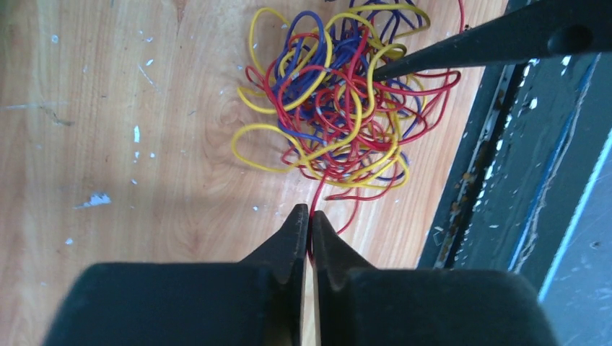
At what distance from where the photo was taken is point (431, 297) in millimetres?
33

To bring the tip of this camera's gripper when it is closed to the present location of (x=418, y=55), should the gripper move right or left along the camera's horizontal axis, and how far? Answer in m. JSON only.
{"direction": "right", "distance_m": 0.041}

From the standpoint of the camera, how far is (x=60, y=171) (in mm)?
159

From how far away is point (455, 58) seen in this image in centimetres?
10.7

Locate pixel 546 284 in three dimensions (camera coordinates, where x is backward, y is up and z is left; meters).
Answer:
(-0.307, -0.108, -0.234)

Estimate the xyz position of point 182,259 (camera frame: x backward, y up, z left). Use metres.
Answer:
(-0.192, -0.052, 0.080)

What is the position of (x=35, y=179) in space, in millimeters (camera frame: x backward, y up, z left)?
(-157, -1, 141)

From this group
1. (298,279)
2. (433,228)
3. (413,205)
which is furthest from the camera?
(433,228)

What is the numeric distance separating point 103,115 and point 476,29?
172 mm

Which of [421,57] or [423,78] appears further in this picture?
[423,78]

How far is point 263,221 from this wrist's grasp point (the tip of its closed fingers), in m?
0.06

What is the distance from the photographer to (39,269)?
0.17 metres

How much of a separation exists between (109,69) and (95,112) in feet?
0.07

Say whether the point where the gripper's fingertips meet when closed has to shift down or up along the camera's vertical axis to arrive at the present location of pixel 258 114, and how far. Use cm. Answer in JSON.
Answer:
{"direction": "up", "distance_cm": 5.5}

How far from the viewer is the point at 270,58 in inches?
6.93

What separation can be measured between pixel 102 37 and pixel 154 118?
0.143 feet

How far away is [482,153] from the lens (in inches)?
9.90

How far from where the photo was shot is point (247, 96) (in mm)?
178

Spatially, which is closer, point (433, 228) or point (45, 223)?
point (45, 223)

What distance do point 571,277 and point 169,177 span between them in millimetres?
388

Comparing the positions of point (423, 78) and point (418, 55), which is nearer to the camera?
point (418, 55)

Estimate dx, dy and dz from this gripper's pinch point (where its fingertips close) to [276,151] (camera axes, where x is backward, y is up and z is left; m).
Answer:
(-0.042, 0.034, 0.021)

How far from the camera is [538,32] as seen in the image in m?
0.09

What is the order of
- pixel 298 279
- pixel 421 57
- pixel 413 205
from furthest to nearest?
1. pixel 413 205
2. pixel 421 57
3. pixel 298 279

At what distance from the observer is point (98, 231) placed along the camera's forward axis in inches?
6.79

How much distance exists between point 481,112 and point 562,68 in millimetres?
76

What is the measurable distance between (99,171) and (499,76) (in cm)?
27.5
